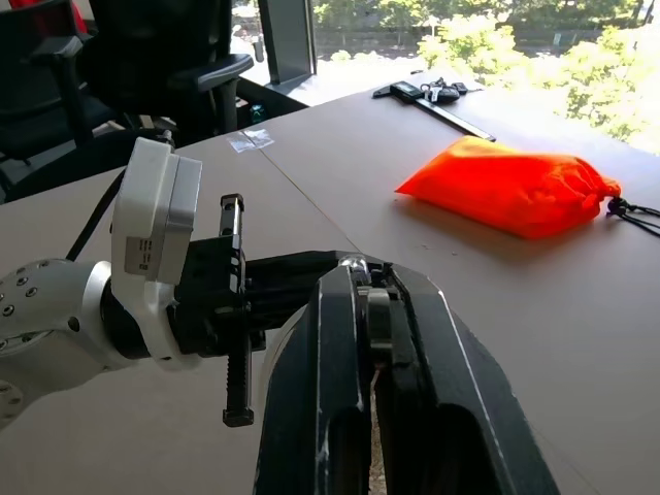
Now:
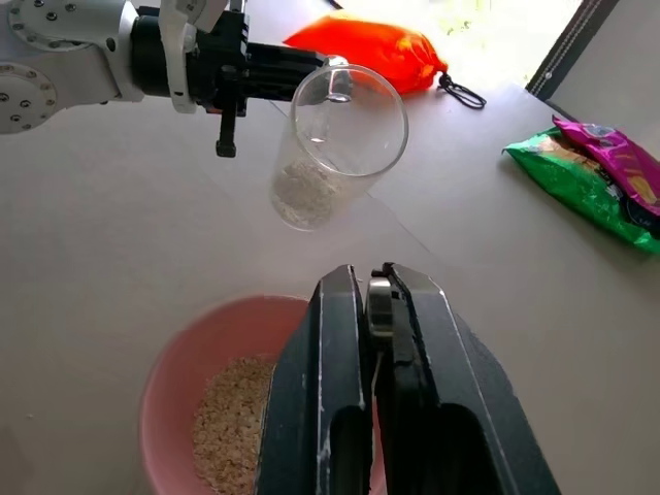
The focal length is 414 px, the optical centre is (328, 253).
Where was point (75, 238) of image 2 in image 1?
[160, 455]
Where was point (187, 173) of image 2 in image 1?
hidden
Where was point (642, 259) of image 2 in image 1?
out of view
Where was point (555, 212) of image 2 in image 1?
out of view
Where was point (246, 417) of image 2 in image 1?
out of view
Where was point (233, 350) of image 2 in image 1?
out of view
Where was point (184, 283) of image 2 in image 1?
out of view
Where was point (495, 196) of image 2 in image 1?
out of view
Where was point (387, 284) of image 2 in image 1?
on the gripper
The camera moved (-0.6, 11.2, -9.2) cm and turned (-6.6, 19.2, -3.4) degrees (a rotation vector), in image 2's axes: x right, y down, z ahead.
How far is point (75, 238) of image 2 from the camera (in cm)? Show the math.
Match in image 1: (160, 455)
Lens distortion: small
Without the rotation = (160, 455) rotated by (6.6, -19.2, 3.4) degrees = (-33, 421)
Parallax in y = 421 - 238 = 183 px
Pixels from centre = 421 - 253 = 168 px
Depth = (focal length * move down - pixels from centre * move ahead) / parallax = (414 * 11.2 - 168 * (-9.2)) / 183 = (4636.8 - (-1545.6)) / 183 = 6182.4 / 183 = 33.8 cm
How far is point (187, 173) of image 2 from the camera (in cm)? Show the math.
Match in image 1: hidden, so can't triangulate
Depth ~ 41.1 cm
